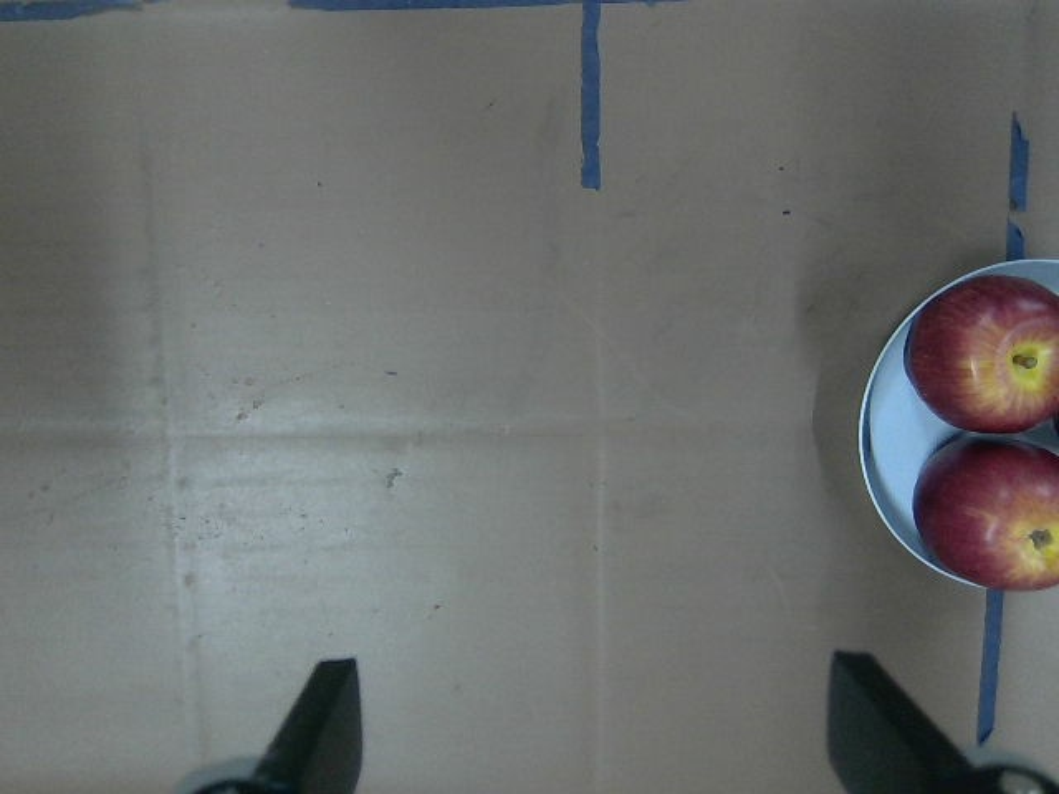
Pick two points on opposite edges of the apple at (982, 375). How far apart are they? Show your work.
True size ≈ 7.6 cm
Endpoints: (982, 277), (982, 432)
Apparent size = 432 − 277 = 155 px
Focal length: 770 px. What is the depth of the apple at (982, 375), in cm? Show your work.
Distance = focal length × true size ÷ apparent size = 770 × 7.6 ÷ 155 = 37.8 cm
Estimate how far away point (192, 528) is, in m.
0.454
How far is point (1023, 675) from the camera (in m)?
0.451
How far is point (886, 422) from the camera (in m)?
0.430
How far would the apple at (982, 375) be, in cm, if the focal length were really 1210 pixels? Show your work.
Distance = focal length × true size ÷ apparent size = 1210 × 7.6 ÷ 155 = 59.3 cm
